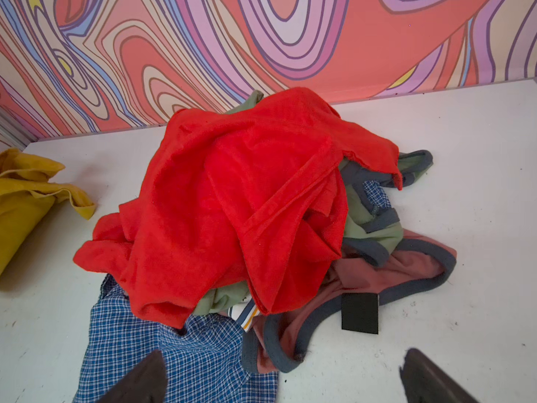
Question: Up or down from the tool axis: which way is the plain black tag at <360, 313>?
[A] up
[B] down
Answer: B

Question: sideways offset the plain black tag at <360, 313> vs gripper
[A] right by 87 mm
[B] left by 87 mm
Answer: A

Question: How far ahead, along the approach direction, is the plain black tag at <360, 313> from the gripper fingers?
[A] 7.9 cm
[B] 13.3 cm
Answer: B

